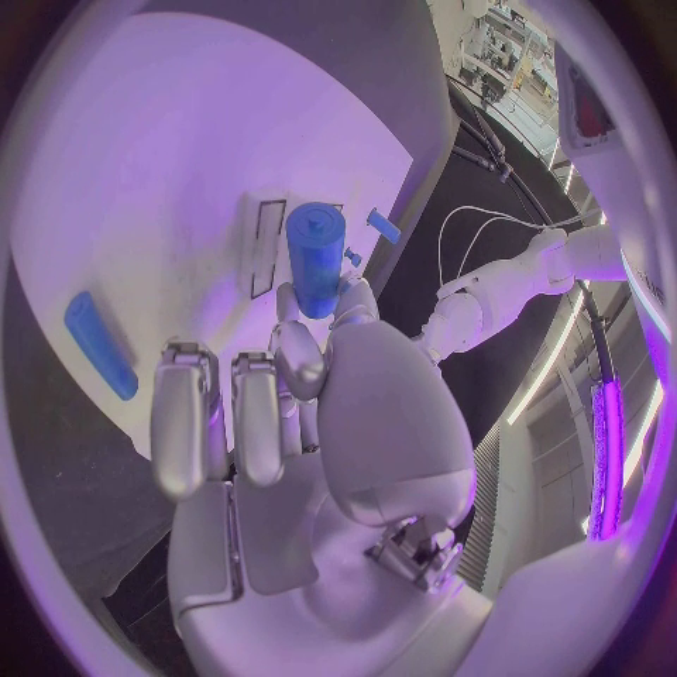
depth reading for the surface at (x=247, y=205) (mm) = 91
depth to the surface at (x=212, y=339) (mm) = 125
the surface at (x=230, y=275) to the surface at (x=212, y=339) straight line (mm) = 43
